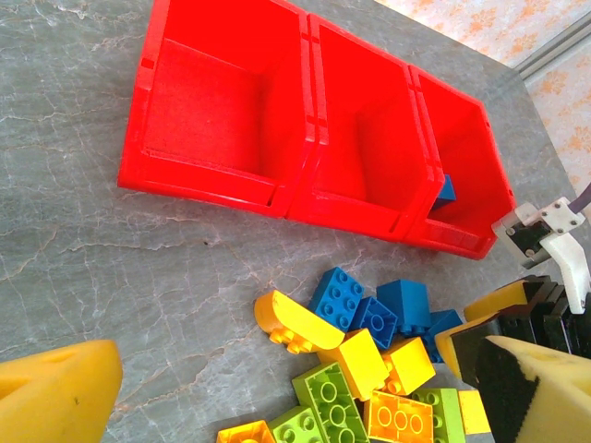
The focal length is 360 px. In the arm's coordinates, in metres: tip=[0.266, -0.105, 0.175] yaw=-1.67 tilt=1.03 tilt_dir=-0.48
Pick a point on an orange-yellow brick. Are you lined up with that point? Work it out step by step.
Orange-yellow brick: at (290, 325)
Spot straight below the gripper: (156, 384)
Error right in the image ~ 0.076 m
Error up in the image ~ 0.039 m
Image right, in the arm's axes = (cos(yaw), sin(yaw)) = (cos(-1.67), sin(-1.67)) = (-0.099, -0.995)
Image up, in the arm's axes = (-sin(yaw), cos(yaw)) = (0.995, -0.099)
Move = error right * image right + error up * image up = 0.076 * (-0.099, -0.995) + 0.039 * (0.995, -0.099) = (0.031, -0.079) m
Target = tip + move = (0.266, -0.105) + (0.031, -0.079) = (0.297, -0.184) m
Length of the move = sqrt(0.031**2 + (-0.079)**2) = 0.085 m
Lined up (within 0.02 m)? 0.085 >= 0.02, so no
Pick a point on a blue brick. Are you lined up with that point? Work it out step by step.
Blue brick: at (404, 297)
Spot straight below the gripper: (156, 384)
Error right in the image ~ 0.187 m
Error up in the image ~ 0.072 m
Image right, in the arm's axes = (cos(yaw), sin(yaw)) = (cos(-1.67), sin(-1.67)) = (-0.099, -0.995)
Image up, in the arm's axes = (-sin(yaw), cos(yaw)) = (0.995, -0.099)
Move = error right * image right + error up * image up = 0.187 * (-0.099, -0.995) + 0.072 * (0.995, -0.099) = (0.053, -0.193) m
Target = tip + move = (0.266, -0.105) + (0.053, -0.193) = (0.319, -0.298) m
Length of the move = sqrt(0.053**2 + (-0.193)**2) = 0.200 m
Lined up (within 0.02 m)? 0.200 >= 0.02, so no
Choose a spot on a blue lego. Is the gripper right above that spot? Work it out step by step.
Blue lego: at (337, 295)
Spot straight below the gripper: (156, 384)
Error right in the image ~ 0.124 m
Error up in the image ~ 0.068 m
Image right, in the arm's axes = (cos(yaw), sin(yaw)) = (cos(-1.67), sin(-1.67)) = (-0.099, -0.995)
Image up, in the arm's axes = (-sin(yaw), cos(yaw)) = (0.995, -0.099)
Move = error right * image right + error up * image up = 0.124 * (-0.099, -0.995) + 0.068 * (0.995, -0.099) = (0.055, -0.130) m
Target = tip + move = (0.266, -0.105) + (0.055, -0.130) = (0.321, -0.235) m
Length of the move = sqrt(0.055**2 + (-0.130)**2) = 0.141 m
Lined up (within 0.02 m)? 0.141 >= 0.02, so no
